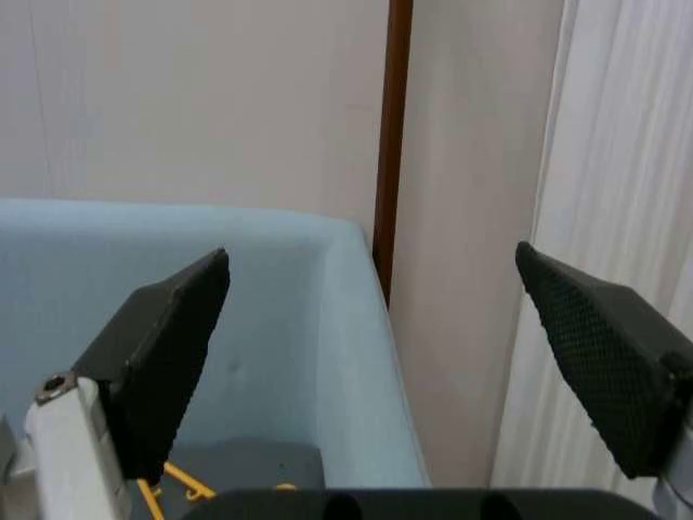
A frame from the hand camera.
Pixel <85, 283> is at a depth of 676 mm.
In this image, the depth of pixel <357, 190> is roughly 807 mm.
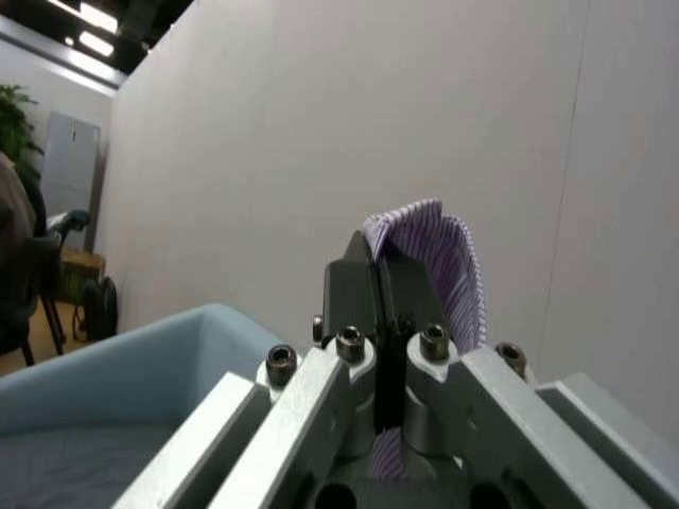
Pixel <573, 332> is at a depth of 556 mm.
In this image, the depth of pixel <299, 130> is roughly 1212 mm.
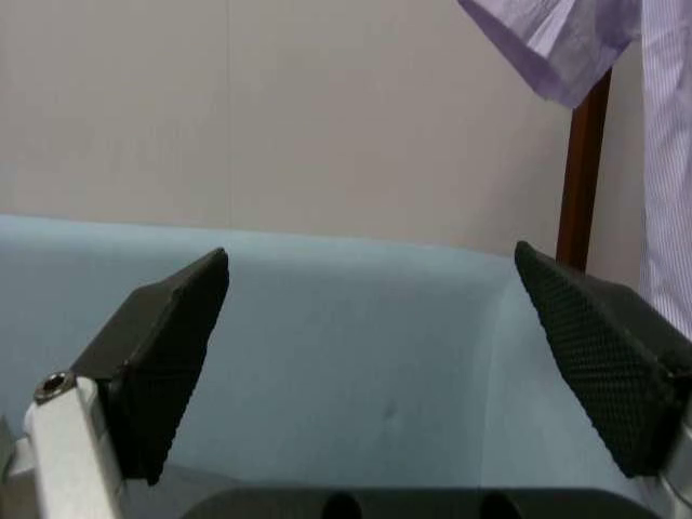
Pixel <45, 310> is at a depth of 808 mm.
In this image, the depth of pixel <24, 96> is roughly 806 mm.
